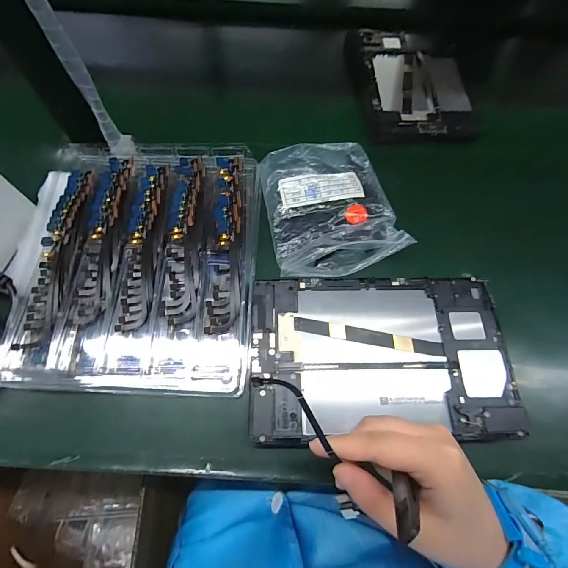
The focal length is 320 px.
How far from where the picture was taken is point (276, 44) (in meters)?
0.859

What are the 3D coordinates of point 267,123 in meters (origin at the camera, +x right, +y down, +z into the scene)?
(-0.053, -0.508, 1.010)

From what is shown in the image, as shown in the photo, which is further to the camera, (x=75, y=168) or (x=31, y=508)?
(x=31, y=508)

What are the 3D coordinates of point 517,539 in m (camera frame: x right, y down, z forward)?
(0.134, 0.147, 0.184)

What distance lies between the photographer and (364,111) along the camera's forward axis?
0.469m

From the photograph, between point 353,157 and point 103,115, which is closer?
point 103,115

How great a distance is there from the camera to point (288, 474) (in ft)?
0.909

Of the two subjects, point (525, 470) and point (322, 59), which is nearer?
point (525, 470)

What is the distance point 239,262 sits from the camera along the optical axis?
0.327 meters

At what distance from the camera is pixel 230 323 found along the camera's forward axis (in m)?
0.307

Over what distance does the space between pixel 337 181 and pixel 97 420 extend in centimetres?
35.6

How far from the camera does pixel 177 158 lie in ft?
1.217

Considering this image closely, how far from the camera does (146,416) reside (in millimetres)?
306

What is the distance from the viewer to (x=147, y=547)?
424 mm

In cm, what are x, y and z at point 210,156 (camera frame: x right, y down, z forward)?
(-8.6, -14.8, 37.3)

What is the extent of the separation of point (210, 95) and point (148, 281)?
2.881 feet

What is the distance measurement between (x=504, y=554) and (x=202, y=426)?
0.230 metres

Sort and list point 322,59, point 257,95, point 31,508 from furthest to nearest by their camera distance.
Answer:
1. point 257,95
2. point 322,59
3. point 31,508

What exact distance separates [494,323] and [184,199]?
0.340 m

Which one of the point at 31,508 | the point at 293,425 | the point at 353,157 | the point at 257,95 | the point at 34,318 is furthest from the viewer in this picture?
the point at 257,95

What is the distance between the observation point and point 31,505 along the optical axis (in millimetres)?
669

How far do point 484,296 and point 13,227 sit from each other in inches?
19.49

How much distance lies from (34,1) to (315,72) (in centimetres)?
75.7
